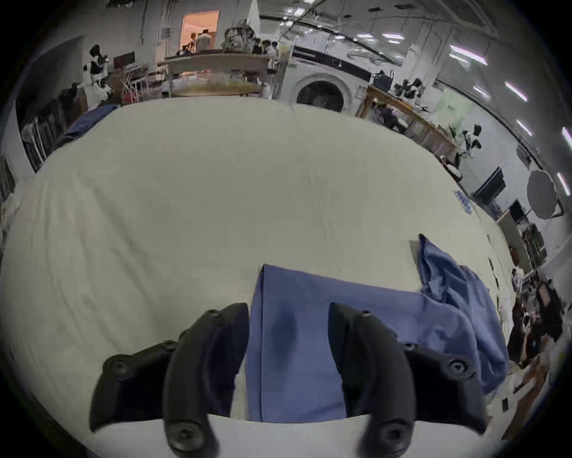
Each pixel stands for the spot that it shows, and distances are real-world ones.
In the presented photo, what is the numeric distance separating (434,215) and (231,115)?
20.90 inches

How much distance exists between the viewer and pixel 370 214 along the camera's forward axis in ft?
0.769

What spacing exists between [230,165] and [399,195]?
0.318m

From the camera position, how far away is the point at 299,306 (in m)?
0.140

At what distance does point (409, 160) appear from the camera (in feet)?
1.452

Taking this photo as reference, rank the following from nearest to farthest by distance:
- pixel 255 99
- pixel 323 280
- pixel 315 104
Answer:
pixel 323 280 → pixel 255 99 → pixel 315 104

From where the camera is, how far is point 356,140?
39.4cm

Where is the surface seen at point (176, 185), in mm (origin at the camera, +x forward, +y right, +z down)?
(186, -143, -58)

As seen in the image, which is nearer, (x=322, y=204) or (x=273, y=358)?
(x=273, y=358)

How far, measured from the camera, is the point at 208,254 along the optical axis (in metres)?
0.151

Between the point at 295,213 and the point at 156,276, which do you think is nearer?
the point at 156,276

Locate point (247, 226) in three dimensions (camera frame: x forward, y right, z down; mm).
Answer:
(178, -42, -3)

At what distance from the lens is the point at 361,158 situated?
0.336 metres

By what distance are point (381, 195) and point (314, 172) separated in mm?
129

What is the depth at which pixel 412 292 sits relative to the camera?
0.175 m

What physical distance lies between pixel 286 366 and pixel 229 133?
35.7 centimetres

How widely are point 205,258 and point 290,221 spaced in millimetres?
101

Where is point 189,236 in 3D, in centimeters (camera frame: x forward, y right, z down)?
(15.5, -9.8, 0.7)

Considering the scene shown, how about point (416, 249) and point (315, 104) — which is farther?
point (315, 104)

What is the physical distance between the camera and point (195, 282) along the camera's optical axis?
0.440 ft

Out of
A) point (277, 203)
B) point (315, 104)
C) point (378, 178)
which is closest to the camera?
point (277, 203)

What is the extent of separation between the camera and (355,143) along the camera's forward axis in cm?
37.7

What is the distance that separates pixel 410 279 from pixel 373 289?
76mm
